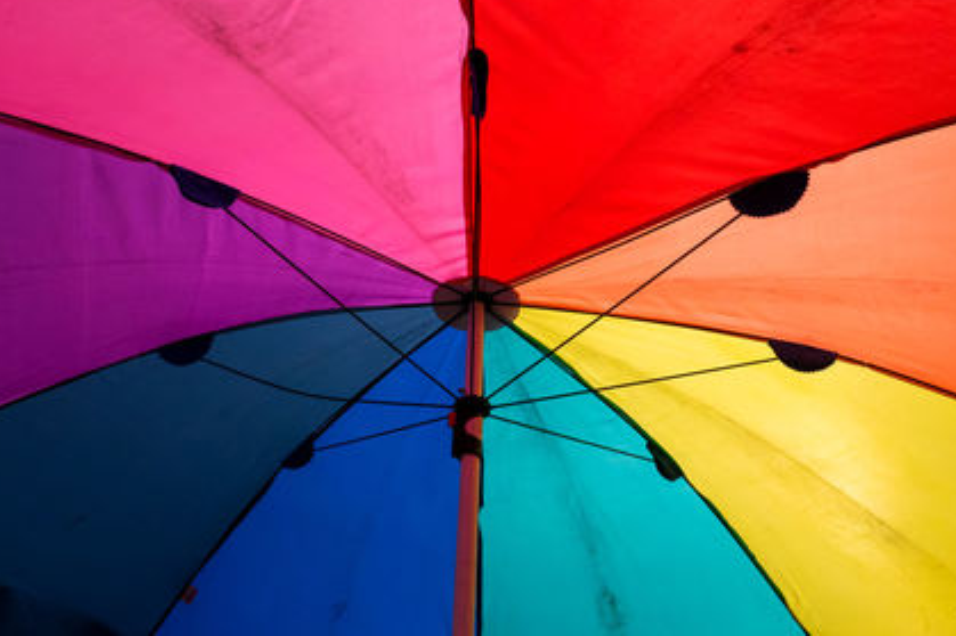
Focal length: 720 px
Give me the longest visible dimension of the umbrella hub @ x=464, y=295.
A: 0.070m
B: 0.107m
B
